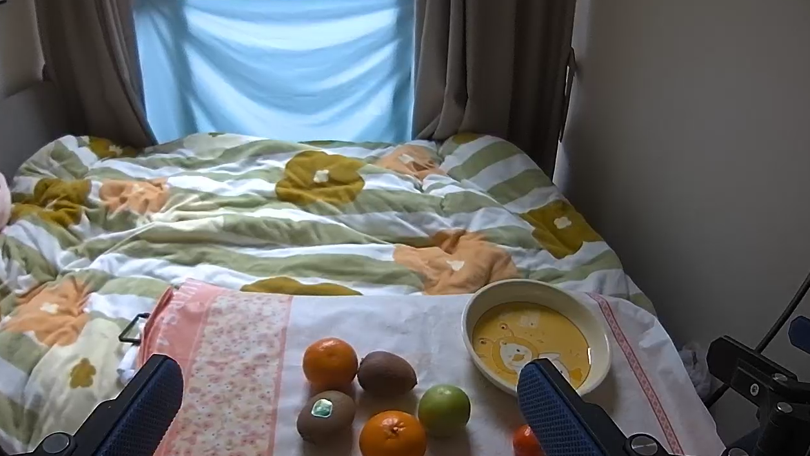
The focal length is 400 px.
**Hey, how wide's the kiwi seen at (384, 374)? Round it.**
6 centimeters.

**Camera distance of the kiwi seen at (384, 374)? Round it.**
38 centimeters.

